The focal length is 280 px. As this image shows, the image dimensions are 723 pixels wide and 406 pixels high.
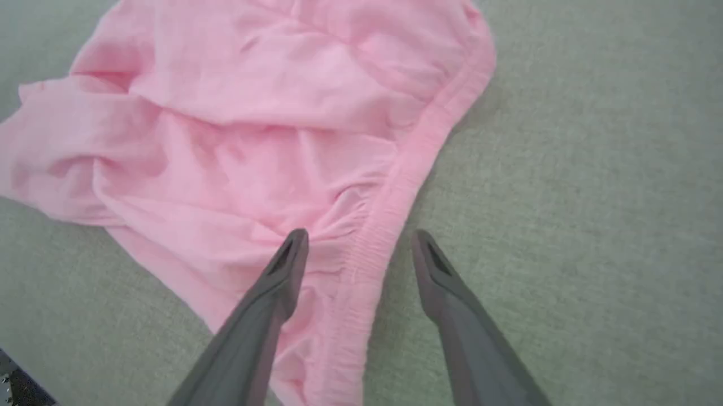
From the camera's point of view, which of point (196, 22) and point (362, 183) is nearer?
point (362, 183)

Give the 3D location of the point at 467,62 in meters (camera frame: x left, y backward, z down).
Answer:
(-0.061, -0.158, -0.079)

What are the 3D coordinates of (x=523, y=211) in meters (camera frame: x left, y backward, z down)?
(-0.081, -0.137, 0.005)

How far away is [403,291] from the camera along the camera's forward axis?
0.432ft

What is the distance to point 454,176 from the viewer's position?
150mm

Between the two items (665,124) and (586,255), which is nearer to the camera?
(586,255)

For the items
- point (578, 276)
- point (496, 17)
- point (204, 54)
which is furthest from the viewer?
point (496, 17)

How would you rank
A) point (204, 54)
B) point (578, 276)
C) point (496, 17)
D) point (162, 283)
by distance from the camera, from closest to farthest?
point (578, 276), point (162, 283), point (204, 54), point (496, 17)

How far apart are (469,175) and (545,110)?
6.4cm

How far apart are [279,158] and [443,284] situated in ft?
0.382

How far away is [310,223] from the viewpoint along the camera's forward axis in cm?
14.1

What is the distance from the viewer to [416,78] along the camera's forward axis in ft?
0.512

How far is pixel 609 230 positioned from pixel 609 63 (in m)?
0.124

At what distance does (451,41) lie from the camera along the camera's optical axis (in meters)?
0.155

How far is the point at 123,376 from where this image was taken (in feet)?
0.425

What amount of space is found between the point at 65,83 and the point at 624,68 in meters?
0.360

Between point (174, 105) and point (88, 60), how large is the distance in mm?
76

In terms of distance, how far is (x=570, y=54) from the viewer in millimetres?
183

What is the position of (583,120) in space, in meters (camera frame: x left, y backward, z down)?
(-0.127, -0.156, -0.047)

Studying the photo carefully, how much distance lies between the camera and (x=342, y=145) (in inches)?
6.09

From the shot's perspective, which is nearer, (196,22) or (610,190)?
(610,190)

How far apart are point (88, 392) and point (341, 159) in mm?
171

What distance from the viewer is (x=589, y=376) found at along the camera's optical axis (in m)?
0.106
